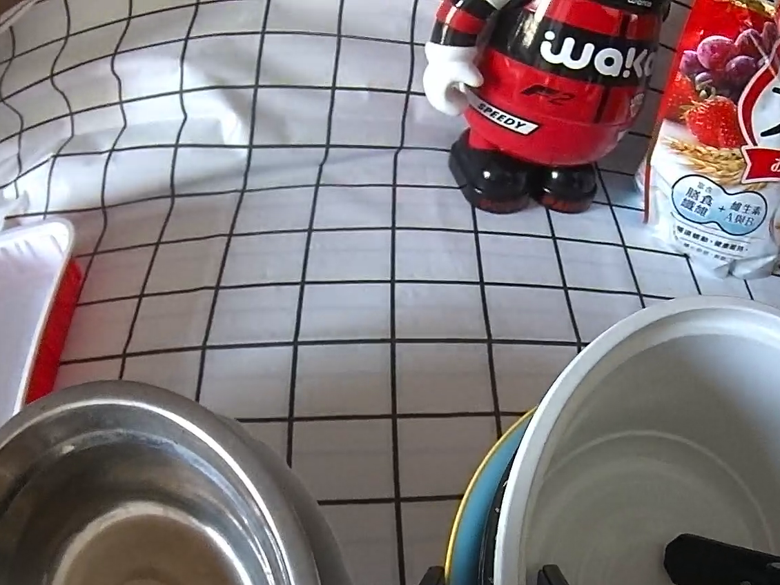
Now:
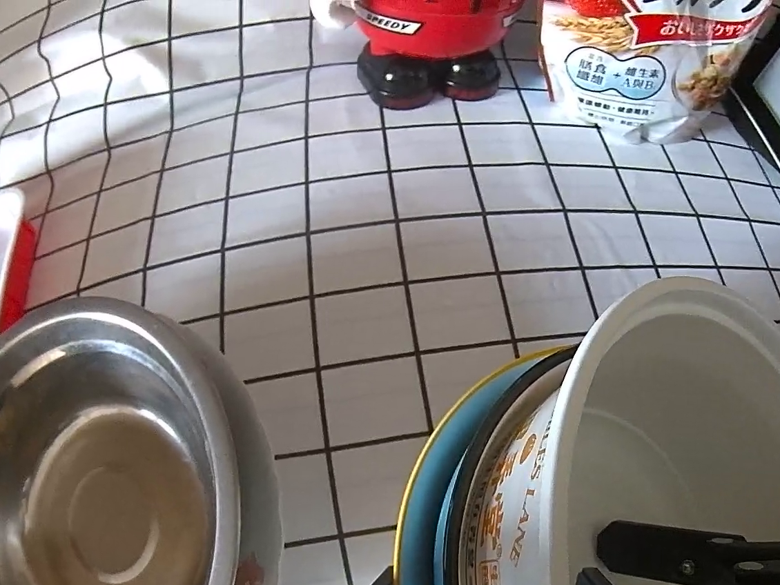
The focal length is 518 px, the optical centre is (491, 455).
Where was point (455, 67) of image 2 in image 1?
[554, 173]
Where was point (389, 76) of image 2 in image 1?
[487, 173]
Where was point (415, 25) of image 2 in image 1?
[532, 126]
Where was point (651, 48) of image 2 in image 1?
[759, 184]
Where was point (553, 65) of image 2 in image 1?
[657, 188]
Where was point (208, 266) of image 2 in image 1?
[277, 360]
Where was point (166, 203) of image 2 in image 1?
[232, 274]
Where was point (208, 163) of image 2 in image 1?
[282, 237]
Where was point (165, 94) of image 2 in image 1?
[243, 148]
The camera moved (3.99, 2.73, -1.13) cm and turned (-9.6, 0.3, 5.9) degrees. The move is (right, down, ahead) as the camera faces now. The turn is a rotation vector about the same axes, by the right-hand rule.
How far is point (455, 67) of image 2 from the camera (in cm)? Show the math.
In image 1: (554, 173)
Lens distortion: too large to triangulate
Depth by eye ≈ 26.2 cm
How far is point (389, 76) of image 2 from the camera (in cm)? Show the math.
In image 1: (487, 173)
Lens distortion: too large to triangulate
Depth by eye ≈ 25.2 cm
